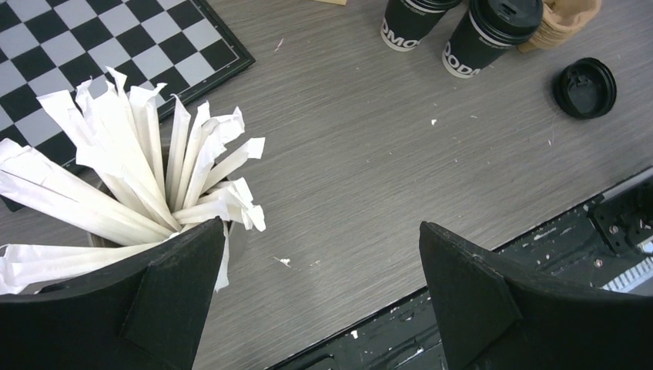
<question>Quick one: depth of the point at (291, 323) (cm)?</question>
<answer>38.4 centimetres</answer>
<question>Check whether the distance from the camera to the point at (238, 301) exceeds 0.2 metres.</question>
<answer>yes</answer>
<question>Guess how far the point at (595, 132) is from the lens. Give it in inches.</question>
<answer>20.1 inches</answer>
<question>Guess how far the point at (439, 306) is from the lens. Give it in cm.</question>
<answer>12.5 centimetres</answer>
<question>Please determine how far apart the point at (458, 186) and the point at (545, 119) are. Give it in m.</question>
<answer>0.189 metres</answer>
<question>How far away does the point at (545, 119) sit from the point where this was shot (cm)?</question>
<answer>50.1 centimetres</answer>
